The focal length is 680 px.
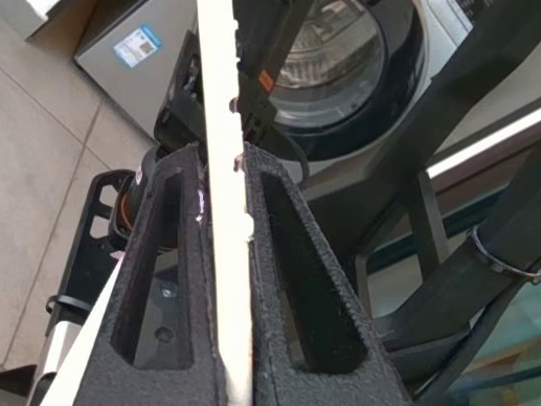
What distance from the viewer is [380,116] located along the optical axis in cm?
145.3

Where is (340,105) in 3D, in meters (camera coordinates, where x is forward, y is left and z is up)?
(1.459, -0.139, 0.204)

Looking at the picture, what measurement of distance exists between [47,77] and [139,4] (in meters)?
0.263

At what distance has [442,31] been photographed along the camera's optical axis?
139.1 centimetres

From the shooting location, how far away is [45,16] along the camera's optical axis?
140.1 centimetres

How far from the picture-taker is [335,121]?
4.809 ft

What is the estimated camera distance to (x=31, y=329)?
1.105 metres

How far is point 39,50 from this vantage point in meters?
1.487

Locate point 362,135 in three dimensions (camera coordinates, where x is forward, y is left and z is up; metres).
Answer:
(1.475, -0.185, 0.141)

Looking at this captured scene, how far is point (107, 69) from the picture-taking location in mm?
1529

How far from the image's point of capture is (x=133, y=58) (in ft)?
4.951

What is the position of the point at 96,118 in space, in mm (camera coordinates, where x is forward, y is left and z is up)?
(1560, 408, 198)

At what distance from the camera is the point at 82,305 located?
57.8 cm
